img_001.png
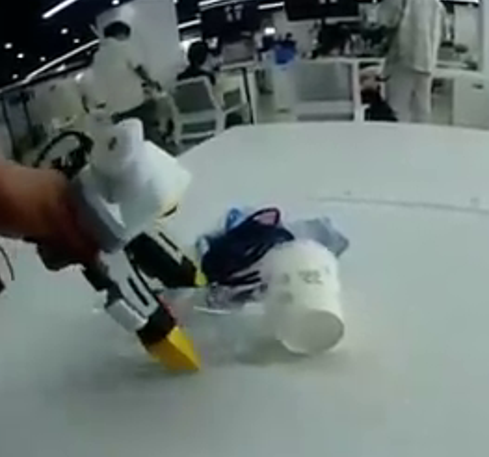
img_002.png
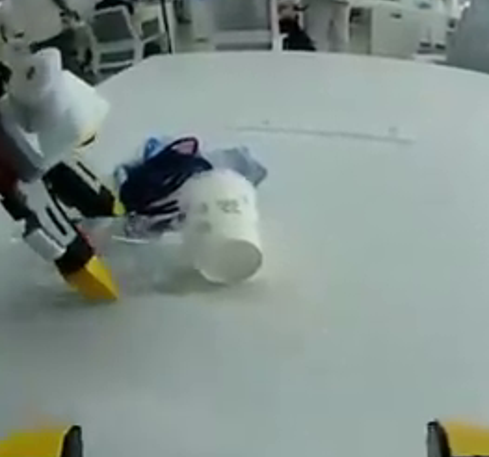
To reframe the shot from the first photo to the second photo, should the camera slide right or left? right
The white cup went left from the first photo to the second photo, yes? yes
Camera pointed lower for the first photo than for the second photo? no
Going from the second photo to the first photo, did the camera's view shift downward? no
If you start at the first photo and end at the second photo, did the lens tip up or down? down
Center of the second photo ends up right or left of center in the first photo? right
